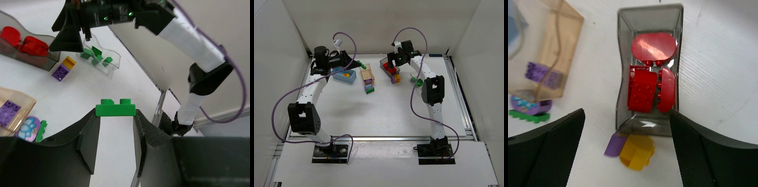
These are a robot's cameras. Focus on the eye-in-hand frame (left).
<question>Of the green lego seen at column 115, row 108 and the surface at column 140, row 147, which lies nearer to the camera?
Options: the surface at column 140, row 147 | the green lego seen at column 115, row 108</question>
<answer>the surface at column 140, row 147</answer>
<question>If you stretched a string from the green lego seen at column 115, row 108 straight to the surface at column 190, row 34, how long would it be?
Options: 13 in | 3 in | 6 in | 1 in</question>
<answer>13 in</answer>
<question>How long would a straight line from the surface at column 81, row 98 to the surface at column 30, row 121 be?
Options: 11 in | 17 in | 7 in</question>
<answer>7 in</answer>
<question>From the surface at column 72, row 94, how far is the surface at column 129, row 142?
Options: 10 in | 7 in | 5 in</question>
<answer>10 in</answer>
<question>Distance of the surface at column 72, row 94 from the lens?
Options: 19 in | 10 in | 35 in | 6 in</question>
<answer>19 in</answer>
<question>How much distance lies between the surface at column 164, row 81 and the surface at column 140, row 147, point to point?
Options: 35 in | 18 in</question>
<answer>35 in</answer>
